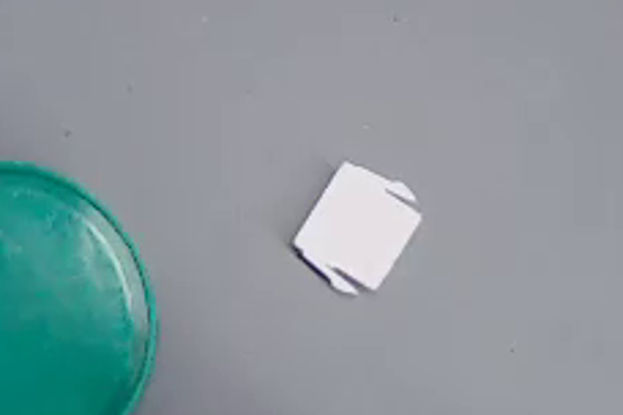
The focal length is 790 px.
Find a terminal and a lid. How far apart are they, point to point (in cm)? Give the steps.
Terminal: at (356, 230), depth ≈ 19.7 cm
Lid: at (15, 312), depth ≈ 19.9 cm
Difference across the image ≈ 9.5 cm
Depth difference = 19.9 − 19.7 = 0.2 cm
Distance = √(difference across the image² + depth difference²) = √(9.5² + 0.2²) = 9.5 cm
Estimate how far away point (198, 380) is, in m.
0.20
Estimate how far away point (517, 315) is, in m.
0.20
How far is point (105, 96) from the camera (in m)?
0.22
